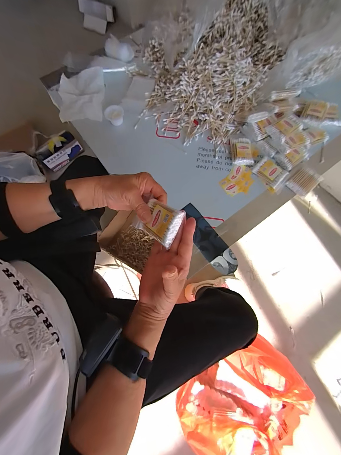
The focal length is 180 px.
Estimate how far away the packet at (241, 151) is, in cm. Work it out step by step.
Endpoints: (241, 138), (241, 165)
Real size: about 7.4 cm
Apparent size = 165 - 138 = 27 px
Distance = focal length * real size / apparent size = 180 * 7.4 / 27 = 49.3 cm
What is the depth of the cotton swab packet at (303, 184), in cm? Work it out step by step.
Endpoints: (292, 192), (314, 171)
Real size: about 7.6 cm
Apparent size = sqrt((314 - 292)^2 + (192 - 171)^2) = 30 px
Distance = focal length * real size / apparent size = 180 * 7.6 / 30 = 45.6 cm
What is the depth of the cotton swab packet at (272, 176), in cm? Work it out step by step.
Endpoints: (258, 161), (282, 185)
Real size: about 8.8 cm
Apparent size = sqrt((282 - 258)^2 + (185 - 161)^2) = 34 px
Distance = focal length * real size / apparent size = 180 * 8.8 / 34 = 46.6 cm
